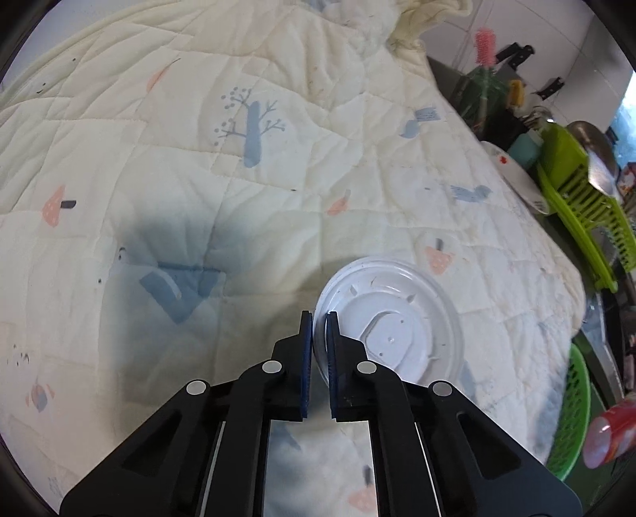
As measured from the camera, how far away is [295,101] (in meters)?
0.159

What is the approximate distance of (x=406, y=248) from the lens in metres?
0.178

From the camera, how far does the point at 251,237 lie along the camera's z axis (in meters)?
0.151

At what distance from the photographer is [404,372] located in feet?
0.410

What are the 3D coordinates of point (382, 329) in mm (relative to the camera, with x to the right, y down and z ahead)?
(35, 41, 132)

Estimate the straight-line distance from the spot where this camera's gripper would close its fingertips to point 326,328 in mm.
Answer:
21

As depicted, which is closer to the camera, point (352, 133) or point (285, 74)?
point (285, 74)

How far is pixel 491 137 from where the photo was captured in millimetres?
459

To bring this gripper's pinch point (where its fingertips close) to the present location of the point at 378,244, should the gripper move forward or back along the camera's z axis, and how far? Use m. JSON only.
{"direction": "forward", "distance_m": 0.044}

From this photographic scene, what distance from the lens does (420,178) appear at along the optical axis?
0.221 metres

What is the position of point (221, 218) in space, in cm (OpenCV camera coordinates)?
(-6.1, -2.4, 14.4)

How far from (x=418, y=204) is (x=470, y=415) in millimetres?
188

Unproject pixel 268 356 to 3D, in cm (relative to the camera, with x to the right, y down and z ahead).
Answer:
(-2.7, 5.1, 11.8)

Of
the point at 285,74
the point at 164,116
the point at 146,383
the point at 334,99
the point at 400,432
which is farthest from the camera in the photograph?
the point at 334,99

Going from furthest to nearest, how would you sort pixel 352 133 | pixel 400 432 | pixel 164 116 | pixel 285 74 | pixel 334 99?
pixel 352 133, pixel 334 99, pixel 285 74, pixel 164 116, pixel 400 432

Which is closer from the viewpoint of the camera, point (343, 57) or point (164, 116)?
point (164, 116)

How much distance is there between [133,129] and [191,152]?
0.048 metres

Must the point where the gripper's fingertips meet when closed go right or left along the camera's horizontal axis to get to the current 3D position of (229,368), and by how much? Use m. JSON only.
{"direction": "left", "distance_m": 0.046}

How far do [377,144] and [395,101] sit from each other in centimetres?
7.5

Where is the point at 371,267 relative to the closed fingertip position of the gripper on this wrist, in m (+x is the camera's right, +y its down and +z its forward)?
(0.030, -0.028, 0.010)

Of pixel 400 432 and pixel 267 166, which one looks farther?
pixel 267 166

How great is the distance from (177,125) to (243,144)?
0.159 ft

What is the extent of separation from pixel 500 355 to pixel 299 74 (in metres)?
0.271

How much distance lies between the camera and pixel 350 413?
6.1 cm

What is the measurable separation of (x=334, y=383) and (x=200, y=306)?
0.088 meters

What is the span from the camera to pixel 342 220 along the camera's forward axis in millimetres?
179

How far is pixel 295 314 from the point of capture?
0.439ft
